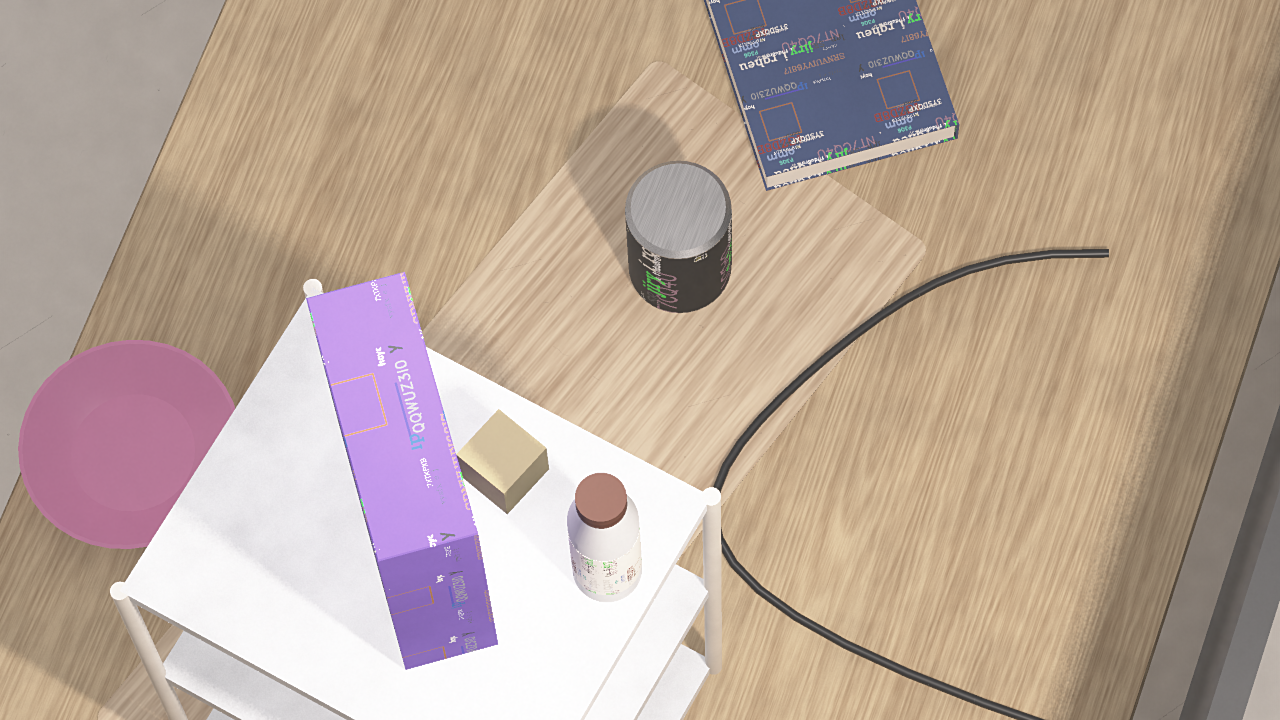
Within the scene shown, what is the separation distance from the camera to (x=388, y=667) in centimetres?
243.6

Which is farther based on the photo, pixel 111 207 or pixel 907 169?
pixel 111 207

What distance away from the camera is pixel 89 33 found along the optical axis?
12.719 feet

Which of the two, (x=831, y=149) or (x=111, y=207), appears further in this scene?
(x=111, y=207)

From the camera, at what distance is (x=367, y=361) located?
2283 millimetres

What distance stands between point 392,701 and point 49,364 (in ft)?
4.591

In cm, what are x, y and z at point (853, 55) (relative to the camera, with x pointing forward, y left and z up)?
(294.2, -15.5, 22.1)

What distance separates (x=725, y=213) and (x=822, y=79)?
17.9 centimetres

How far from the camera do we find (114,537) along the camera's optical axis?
9.281 feet

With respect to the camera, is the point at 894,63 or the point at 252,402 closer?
the point at 252,402

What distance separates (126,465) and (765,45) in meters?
0.552

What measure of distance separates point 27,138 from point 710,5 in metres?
1.084

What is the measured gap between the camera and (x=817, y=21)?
295.2 centimetres

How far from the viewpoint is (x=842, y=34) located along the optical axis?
2.948 metres

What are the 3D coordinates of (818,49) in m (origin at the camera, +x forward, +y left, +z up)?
(2.944, -0.130, 0.226)

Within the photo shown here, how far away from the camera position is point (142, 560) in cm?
246.4

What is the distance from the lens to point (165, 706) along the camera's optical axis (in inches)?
105.12

